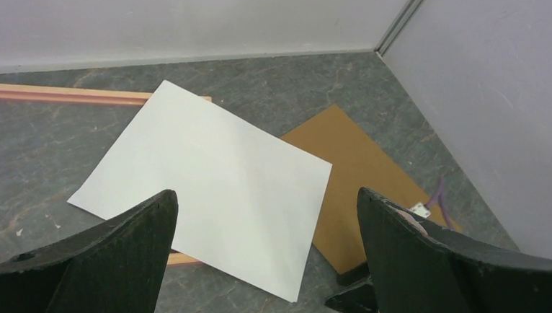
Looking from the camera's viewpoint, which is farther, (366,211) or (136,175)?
(136,175)

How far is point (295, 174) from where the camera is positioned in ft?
2.081

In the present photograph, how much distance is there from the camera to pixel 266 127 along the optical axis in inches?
26.65

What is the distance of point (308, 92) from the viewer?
77.4cm

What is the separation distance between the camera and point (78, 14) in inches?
22.09

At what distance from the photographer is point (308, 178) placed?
0.637m

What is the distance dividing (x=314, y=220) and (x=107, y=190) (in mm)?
367

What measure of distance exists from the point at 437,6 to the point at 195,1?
619mm

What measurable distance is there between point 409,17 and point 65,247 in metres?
1.002

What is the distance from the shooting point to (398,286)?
10.2cm

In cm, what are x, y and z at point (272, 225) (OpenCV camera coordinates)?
(-0.7, 12.4, 56.2)

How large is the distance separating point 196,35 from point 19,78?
1.146 ft

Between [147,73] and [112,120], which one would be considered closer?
[112,120]

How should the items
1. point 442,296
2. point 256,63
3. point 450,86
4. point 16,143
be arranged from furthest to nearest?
point 450,86, point 256,63, point 16,143, point 442,296

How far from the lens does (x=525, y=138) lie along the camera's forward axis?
27.22 inches

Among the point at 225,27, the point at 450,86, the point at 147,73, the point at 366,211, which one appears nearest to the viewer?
the point at 366,211

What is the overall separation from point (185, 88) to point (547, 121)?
30.10 inches

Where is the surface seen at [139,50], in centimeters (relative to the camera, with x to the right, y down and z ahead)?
(-29.6, -23.1, 66.8)

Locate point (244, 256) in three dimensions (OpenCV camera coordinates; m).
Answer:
(-0.052, 0.167, 0.518)

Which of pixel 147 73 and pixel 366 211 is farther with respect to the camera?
pixel 147 73

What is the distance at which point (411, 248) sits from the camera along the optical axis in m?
0.092

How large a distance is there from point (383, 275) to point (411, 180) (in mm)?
662

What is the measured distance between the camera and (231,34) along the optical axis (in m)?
0.734
